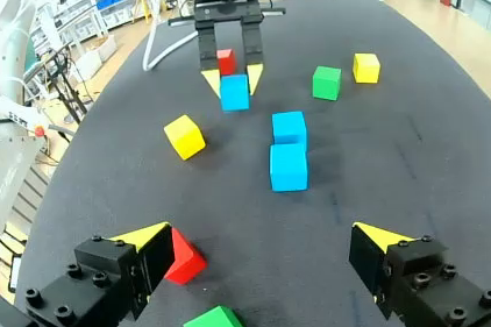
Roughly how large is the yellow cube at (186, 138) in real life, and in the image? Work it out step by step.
True size ≈ 4.2 cm
Opposite edges: (175, 119), (195, 152)
Apparent size = sqrt((195 - 175)^2 + (152 - 119)^2) = 39 px
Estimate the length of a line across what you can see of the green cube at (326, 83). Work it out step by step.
True size ≈ 4.1 cm
Opposite edges: (326, 66), (326, 99)
Apparent size = 99 - 66 = 33 px
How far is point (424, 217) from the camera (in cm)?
17.7
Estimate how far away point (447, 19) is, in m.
2.47
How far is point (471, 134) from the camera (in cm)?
22.8
